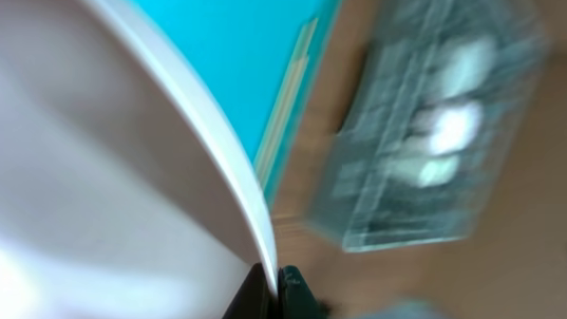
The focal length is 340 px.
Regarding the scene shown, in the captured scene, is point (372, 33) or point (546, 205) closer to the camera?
point (372, 33)

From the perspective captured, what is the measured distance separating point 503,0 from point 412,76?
33.5 cm

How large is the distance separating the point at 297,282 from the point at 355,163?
472 millimetres

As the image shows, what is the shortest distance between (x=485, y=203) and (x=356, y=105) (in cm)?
65.1

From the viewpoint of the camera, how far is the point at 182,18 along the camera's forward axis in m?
0.35

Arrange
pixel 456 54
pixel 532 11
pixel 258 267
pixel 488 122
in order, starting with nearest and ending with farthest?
1. pixel 258 267
2. pixel 456 54
3. pixel 532 11
4. pixel 488 122

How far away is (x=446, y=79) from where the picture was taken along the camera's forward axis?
60.9cm

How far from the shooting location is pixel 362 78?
55.4cm

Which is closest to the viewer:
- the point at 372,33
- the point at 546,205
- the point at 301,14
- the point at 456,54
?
the point at 301,14

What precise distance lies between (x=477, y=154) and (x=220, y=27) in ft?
2.38

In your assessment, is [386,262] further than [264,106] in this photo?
Yes

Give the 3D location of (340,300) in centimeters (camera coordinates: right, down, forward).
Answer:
(13.4, 33.1, 80.6)

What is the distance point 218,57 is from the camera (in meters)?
0.39

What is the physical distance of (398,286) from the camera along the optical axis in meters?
1.04

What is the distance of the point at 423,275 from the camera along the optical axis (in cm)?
105.4

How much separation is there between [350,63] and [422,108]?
0.17 meters

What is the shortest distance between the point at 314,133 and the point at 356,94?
94 millimetres

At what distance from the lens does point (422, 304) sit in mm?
1049

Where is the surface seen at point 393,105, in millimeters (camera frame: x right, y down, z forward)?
(163, -81, 513)

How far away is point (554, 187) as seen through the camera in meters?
0.87

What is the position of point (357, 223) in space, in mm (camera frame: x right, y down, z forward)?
(115, 99, 536)

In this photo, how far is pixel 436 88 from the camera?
0.62 meters

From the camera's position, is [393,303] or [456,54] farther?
[393,303]
